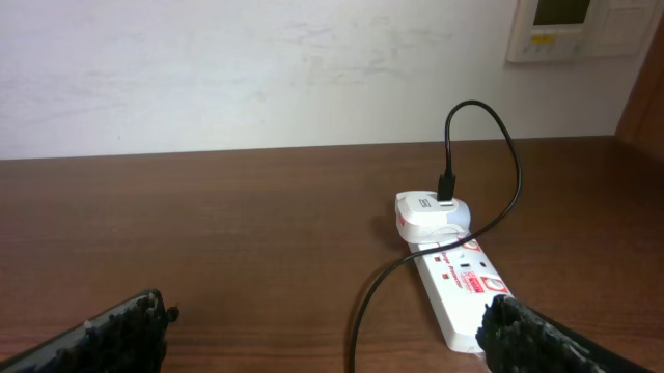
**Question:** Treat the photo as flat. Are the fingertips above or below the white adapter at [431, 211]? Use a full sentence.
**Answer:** In the photo, the fingertips are below the white adapter at [431, 211].

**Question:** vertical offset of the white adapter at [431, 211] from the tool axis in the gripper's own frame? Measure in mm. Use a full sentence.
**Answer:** The up/down move of the end effector in its own frame that lines it up with the white adapter at [431, 211] is 90 mm down.

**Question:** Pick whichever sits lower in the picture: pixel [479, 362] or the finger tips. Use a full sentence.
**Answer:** In the picture, pixel [479, 362] appears lower than the finger tips.

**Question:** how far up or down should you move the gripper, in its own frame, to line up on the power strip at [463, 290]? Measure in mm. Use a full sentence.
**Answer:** The up/down move of the end effector in its own frame that lines it up with the power strip at [463, 290] is 129 mm down.

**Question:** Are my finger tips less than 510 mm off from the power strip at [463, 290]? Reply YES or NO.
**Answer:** YES.

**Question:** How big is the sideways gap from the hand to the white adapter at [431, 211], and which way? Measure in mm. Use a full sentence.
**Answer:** I need to move sideways to line up with the white adapter at [431, 211], and the move is 99 mm to the right.

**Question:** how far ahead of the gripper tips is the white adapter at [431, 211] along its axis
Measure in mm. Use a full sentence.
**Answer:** The gripper's remaining advance to be level with the white adapter at [431, 211] is 219 mm.

